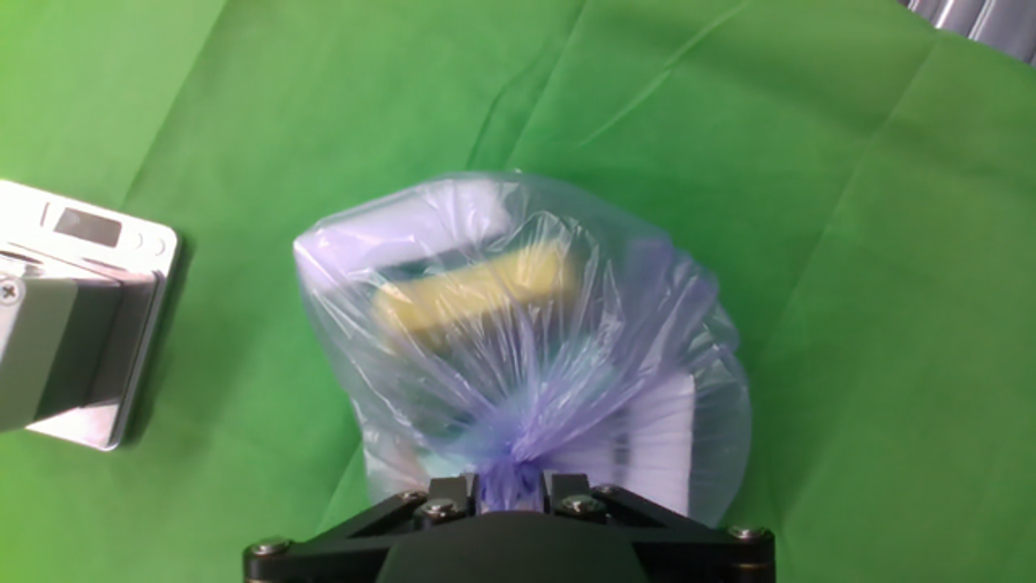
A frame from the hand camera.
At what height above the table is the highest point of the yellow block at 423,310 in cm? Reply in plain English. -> Its top is 11.0 centimeters up.
